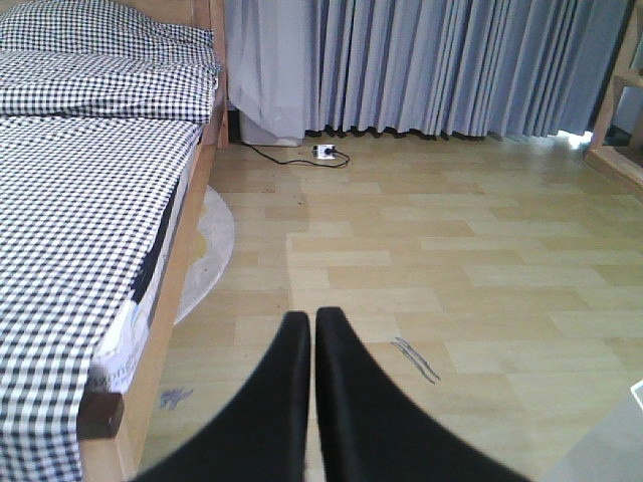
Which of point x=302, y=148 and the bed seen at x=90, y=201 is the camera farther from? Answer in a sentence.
In terms of distance to the camera, between point x=302, y=148 and the bed seen at x=90, y=201 the larger belongs to point x=302, y=148.
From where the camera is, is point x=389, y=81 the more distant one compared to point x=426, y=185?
Yes.
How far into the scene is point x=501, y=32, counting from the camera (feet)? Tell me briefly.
Point x=501, y=32 has a depth from the camera of 8.7 feet.
